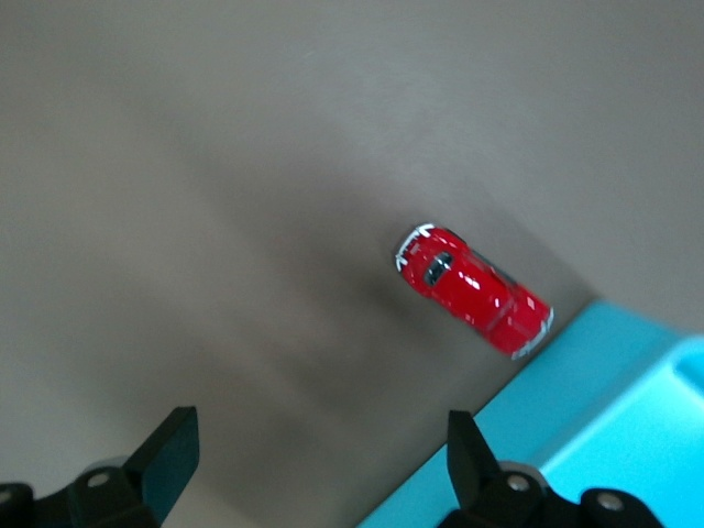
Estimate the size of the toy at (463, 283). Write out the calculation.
True size ≈ 11.5 cm
Edges: (404, 239), (539, 341)
Size in the image = √((539 - 404)² + (341 - 239)²) = 169 px
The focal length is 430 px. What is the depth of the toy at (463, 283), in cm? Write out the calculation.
Distance from the camera = focal length · true size / size in the image = 430 · 11.5 / 169 = 29.3 cm
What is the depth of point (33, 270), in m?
0.327
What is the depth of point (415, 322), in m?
0.314
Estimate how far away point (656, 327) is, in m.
0.227
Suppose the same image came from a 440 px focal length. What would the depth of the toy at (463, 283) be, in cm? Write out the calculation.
Distance from the camera = focal length · true size / size in the image = 440 · 11.5 / 169 = 29.9 cm
